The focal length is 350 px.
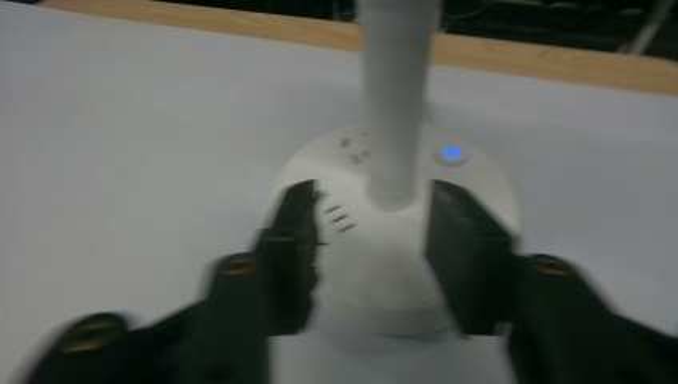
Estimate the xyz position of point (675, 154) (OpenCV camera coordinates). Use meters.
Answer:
(0.205, -0.023, 0.211)

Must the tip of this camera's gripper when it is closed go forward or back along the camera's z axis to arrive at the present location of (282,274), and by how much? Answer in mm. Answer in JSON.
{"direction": "back", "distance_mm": 35}

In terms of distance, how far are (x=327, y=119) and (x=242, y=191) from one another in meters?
0.08

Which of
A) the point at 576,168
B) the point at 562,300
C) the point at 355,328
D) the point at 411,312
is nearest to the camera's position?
the point at 562,300

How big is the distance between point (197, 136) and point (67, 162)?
9.0 cm

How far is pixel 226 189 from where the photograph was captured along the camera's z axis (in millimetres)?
214

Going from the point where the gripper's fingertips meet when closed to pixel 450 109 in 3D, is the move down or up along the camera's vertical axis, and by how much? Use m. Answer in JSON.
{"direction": "up", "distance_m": 0.066}

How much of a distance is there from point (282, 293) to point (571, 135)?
0.23m

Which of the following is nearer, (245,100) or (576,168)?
(576,168)

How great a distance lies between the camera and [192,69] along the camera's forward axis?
312 millimetres

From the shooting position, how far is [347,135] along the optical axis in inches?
7.67

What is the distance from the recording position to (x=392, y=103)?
0.12m

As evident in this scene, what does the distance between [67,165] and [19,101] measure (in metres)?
0.12

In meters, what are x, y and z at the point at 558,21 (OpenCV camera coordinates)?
(0.885, -0.683, 1.384)

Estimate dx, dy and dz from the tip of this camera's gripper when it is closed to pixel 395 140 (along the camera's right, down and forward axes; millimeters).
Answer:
(13, -26, 17)

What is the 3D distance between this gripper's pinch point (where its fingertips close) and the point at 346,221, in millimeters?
45

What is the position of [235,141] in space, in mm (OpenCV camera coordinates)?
(-72, -35, 244)

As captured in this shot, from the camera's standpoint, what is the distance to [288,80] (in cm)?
29.1

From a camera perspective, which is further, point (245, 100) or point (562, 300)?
point (245, 100)

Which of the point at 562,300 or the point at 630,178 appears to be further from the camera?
the point at 630,178

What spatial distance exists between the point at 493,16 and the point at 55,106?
1.64 m

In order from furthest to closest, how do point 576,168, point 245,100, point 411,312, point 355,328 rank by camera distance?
1. point 245,100
2. point 576,168
3. point 355,328
4. point 411,312

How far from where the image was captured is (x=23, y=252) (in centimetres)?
19.3

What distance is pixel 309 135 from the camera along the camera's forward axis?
0.799ft

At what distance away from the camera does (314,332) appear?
15.5 cm

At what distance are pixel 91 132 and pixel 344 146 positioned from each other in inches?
8.07

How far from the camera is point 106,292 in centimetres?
17.4
